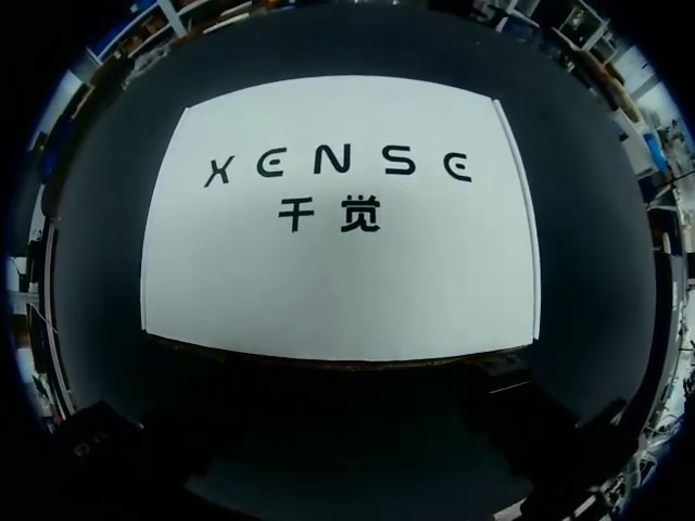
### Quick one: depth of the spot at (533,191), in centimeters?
I'd estimate 13.5 centimeters.

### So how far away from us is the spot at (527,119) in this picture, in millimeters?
Its depth is about 144 millimeters.

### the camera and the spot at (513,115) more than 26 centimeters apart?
No.

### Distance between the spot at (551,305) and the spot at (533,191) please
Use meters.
roughly 0.090 meters

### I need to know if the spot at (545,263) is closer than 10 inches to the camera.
Yes.

